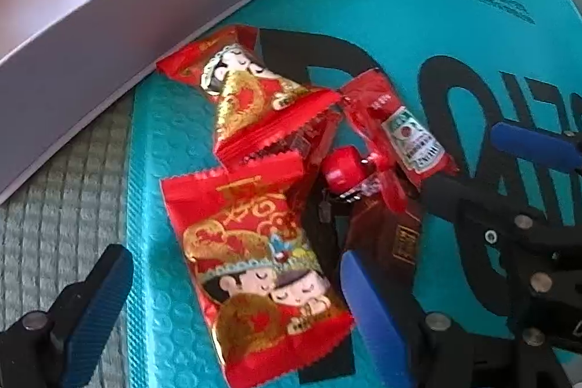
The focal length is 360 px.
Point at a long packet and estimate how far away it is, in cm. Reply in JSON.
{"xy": [273, 313], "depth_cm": 11.3}
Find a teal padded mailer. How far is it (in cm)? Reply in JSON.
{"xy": [477, 33], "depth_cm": 23.6}
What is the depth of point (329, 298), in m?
0.114
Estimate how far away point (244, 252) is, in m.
0.115
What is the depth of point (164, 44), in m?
0.156
